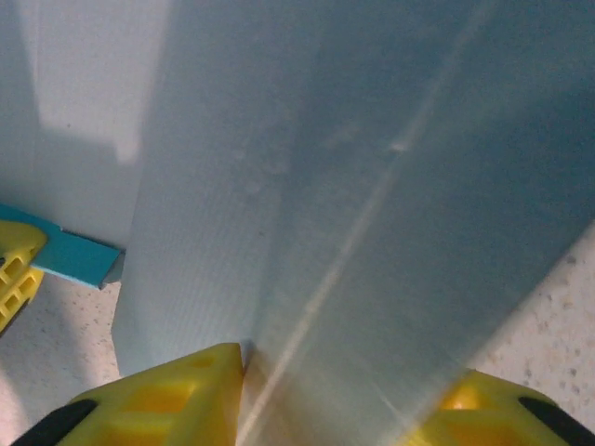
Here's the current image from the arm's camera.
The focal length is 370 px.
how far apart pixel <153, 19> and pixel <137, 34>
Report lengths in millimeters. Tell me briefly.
The direct distance between pixel <153, 19> and pixel <137, 34> works out to 13mm.
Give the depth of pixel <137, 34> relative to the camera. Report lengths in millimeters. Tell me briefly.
In this image, the depth of pixel <137, 34> is roughly 180mm.
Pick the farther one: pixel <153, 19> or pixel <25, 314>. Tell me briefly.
Of pixel <153, 19> and pixel <25, 314>, the one farther from the camera is pixel <25, 314>.
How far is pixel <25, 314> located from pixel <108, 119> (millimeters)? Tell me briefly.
The actual distance between pixel <25, 314> and pixel <108, 119> is close to 217mm.
